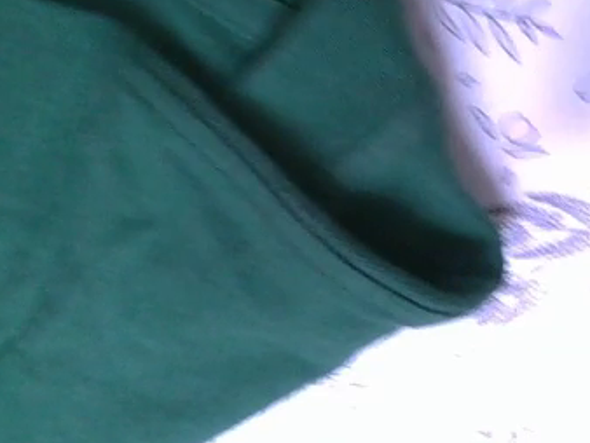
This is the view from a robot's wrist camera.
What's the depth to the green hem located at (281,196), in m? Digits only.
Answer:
0.145
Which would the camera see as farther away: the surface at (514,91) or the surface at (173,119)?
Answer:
surface at (173,119)
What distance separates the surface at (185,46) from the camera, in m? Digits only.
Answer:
0.151
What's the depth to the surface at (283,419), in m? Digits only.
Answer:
0.190
